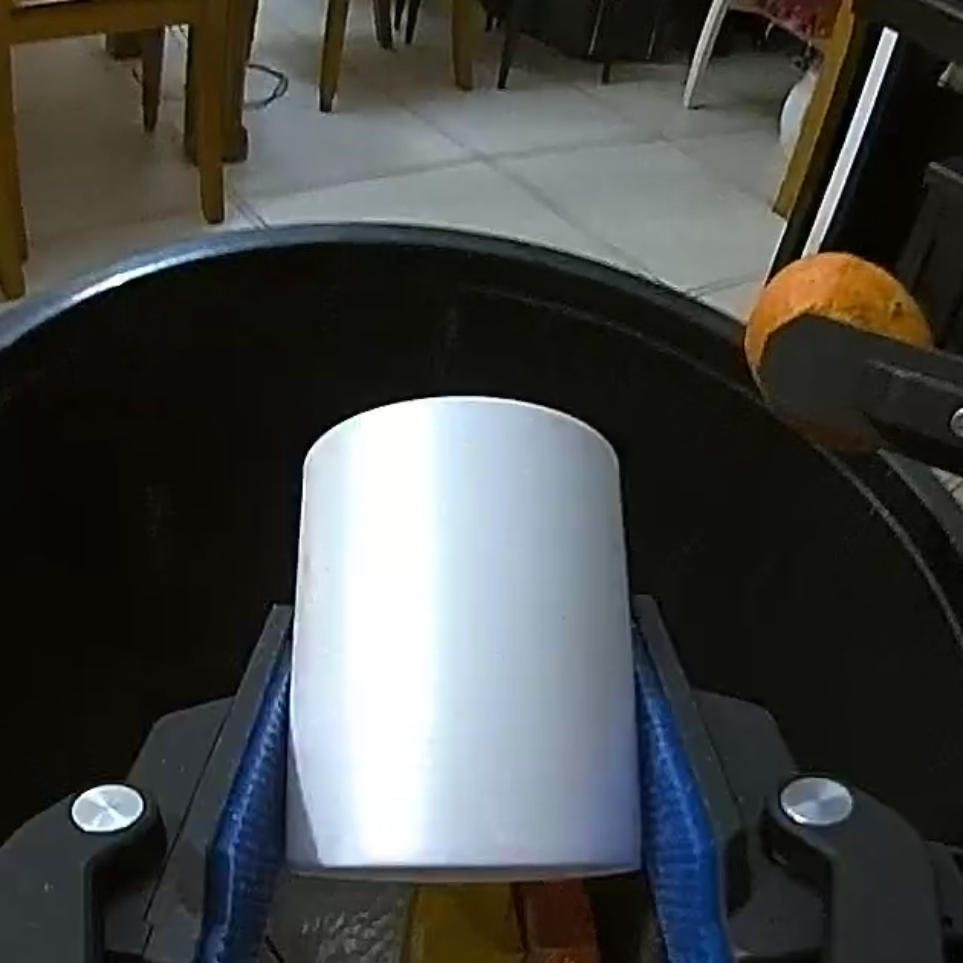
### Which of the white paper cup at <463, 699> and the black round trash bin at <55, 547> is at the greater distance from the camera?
black round trash bin

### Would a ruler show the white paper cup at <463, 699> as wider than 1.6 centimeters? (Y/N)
Y

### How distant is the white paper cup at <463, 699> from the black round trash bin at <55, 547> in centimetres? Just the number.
17

